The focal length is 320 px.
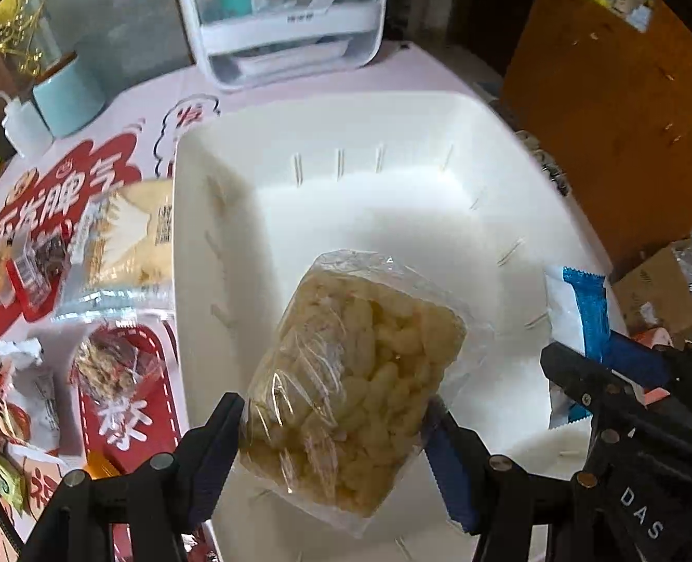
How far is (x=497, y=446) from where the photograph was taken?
191 millimetres

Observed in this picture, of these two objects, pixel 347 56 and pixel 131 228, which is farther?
pixel 347 56

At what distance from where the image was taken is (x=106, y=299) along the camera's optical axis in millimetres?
201

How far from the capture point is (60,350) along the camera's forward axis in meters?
0.198

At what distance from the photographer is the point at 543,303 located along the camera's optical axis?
0.214 metres

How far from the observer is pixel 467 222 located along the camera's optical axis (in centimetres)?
27.7

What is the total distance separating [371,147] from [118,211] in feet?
0.751

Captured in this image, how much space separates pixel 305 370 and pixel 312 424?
1.8 centimetres

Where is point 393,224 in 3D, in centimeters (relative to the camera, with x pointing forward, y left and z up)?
(26.8, -4.0, 4.9)

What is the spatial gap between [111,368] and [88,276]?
0.270ft

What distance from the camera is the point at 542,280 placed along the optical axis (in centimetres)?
21.1

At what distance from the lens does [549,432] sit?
0.636 ft

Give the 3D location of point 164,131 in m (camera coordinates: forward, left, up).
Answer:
(0.328, 0.224, 0.199)

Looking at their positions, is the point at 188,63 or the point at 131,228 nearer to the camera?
the point at 131,228

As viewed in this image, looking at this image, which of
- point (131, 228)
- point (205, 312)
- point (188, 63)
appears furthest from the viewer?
point (188, 63)

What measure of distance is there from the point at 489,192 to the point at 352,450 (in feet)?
0.794

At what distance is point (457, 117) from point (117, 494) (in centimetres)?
32.4

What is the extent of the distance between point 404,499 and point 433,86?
0.500m

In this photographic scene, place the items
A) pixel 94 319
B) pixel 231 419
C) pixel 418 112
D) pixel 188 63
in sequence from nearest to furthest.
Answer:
pixel 231 419
pixel 94 319
pixel 418 112
pixel 188 63

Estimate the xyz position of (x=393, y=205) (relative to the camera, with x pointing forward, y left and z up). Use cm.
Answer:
(27.7, -4.2, 6.7)

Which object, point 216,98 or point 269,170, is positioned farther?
point 216,98

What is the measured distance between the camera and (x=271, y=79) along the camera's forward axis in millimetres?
372

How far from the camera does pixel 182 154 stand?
18.9 cm
